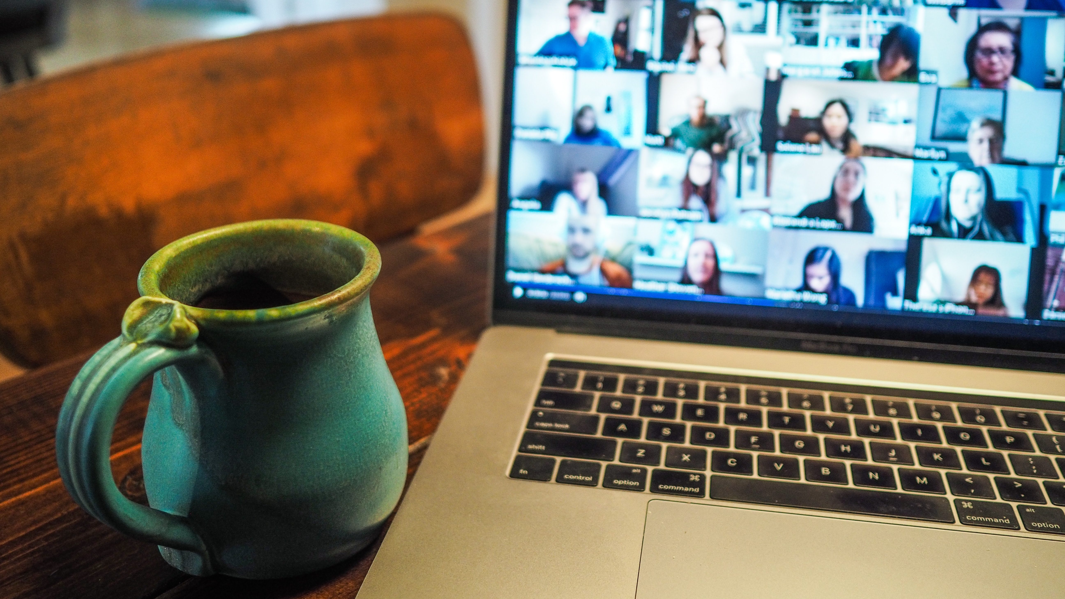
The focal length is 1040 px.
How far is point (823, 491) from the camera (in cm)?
40.3
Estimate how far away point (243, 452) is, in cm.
34.0
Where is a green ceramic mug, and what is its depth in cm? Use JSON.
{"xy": [247, 402], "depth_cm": 33.7}
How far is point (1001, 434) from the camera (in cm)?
43.3
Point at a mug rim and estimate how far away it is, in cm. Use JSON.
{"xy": [274, 312], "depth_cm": 32.2}
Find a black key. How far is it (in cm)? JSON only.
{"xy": [832, 498], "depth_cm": 39.9}
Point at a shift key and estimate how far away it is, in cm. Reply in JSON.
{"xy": [568, 446], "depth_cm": 43.2}
